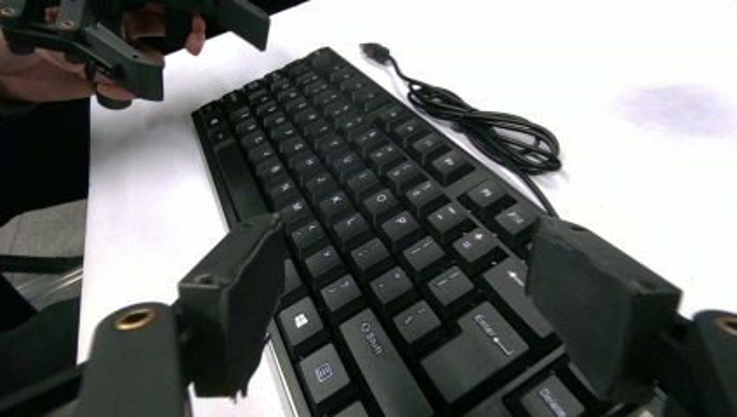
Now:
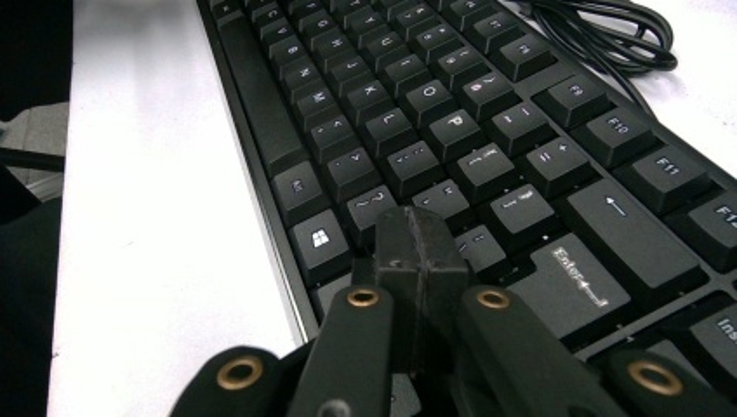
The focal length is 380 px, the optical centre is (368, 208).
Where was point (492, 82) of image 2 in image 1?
[428, 188]
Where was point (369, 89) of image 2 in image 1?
[335, 198]
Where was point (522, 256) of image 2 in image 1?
[453, 322]
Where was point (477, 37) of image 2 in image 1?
[415, 153]
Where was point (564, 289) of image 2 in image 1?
[482, 345]
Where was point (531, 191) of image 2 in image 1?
[457, 272]
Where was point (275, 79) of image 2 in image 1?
[262, 193]
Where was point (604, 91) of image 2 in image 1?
[506, 191]
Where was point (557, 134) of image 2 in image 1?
[475, 225]
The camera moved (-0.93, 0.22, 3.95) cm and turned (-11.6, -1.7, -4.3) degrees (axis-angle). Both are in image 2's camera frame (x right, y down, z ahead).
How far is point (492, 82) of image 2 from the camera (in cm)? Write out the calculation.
Match in image 1: (428, 188)
Lens distortion: small
Without the rotation = (428, 188) rotated by (11.6, 1.7, 4.3) degrees = (446, 114)
Shift in x = 446 - 492 = -46 px
Pixels from centre = 446 - 368 = 78 px
Depth = (focal length · move right - pixels from centre · move ahead) / shift = (380 · (-0.93) - 78 · 3.95) / (-46) = (-353.4 - 308.1) / (-46) = -661.5 / (-46) = 14.4 cm
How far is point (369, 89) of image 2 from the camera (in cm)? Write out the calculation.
Match in image 1: (335, 198)
Lens distortion: small
Without the rotation = (335, 198) rotated by (11.6, 1.7, 4.3) degrees = (349, 118)
Shift in y = 118 - 89 = 29 px
Pixels from centre = 118 - 208 = -90 px
Depth = (focal length · move down - pixels from centre · move ahead) / shift = (380 · 0.22 - (-90) · 3.95) / 29 = (83.6 - (-355.5)) / 29 = 439.1 / 29 = 15.1 cm
